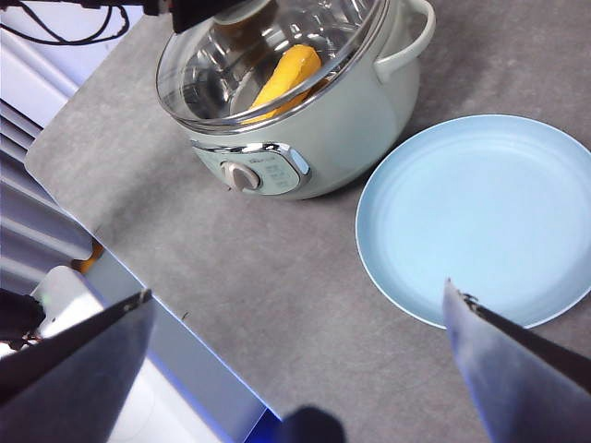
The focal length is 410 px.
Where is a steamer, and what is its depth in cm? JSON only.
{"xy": [341, 119], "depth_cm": 34.9}
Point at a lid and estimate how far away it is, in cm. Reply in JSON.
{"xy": [211, 73], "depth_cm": 46.8}
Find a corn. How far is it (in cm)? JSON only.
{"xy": [286, 73], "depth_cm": 42.7}
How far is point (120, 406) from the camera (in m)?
0.11
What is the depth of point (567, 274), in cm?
31.3
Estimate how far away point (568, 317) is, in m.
0.30
